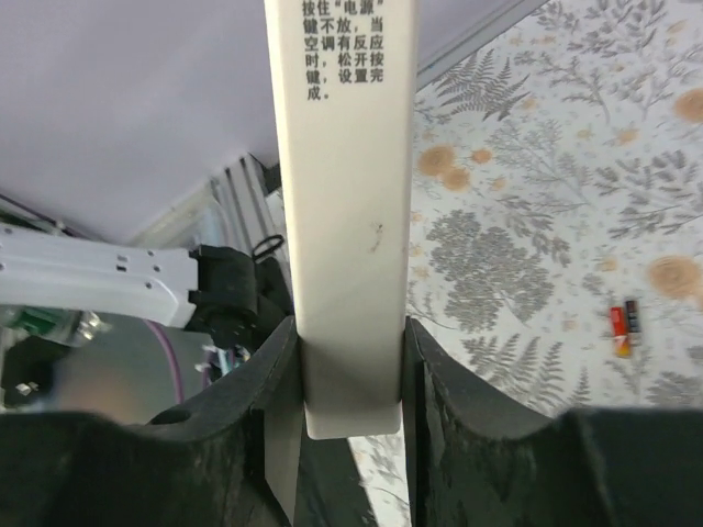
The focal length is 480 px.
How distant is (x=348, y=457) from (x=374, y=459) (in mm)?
27

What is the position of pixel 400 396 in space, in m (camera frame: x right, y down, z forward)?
(0.014, 0.039, 0.140)

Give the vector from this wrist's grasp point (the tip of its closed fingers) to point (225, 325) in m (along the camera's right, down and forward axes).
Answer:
(-0.124, 0.041, 0.318)

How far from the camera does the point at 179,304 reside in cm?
43.5

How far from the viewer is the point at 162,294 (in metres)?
0.43

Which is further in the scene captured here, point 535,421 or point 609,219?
point 609,219

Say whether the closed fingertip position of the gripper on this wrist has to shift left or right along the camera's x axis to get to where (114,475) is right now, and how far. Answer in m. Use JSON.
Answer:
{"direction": "left", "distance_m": 0.021}

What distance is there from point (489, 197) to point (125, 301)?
380mm

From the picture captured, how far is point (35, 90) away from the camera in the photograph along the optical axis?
22.68 inches

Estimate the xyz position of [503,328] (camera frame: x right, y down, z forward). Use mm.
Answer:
(145, 63, 452)

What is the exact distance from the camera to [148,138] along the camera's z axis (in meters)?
0.68

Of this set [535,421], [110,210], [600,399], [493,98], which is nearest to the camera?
[535,421]

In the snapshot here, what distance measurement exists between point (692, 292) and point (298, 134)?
0.42m

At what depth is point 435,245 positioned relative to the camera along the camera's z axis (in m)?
0.53

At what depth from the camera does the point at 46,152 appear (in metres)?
0.64

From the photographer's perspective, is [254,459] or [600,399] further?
[600,399]

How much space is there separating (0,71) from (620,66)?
2.289ft

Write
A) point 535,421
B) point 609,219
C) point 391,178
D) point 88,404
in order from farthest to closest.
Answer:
point 88,404
point 609,219
point 391,178
point 535,421

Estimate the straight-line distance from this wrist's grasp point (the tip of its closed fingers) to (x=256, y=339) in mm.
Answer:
391

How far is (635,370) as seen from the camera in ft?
1.27

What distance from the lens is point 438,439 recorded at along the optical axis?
0.08 metres

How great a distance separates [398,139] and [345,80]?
0.02m

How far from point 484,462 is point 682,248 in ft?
1.48

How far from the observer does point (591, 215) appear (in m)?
0.46

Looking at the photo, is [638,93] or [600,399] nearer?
[600,399]

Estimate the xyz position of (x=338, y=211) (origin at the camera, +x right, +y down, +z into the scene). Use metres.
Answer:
(-0.003, -0.012, 0.107)

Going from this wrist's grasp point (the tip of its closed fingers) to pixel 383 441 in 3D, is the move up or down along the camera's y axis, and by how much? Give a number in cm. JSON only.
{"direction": "down", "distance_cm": 15.4}
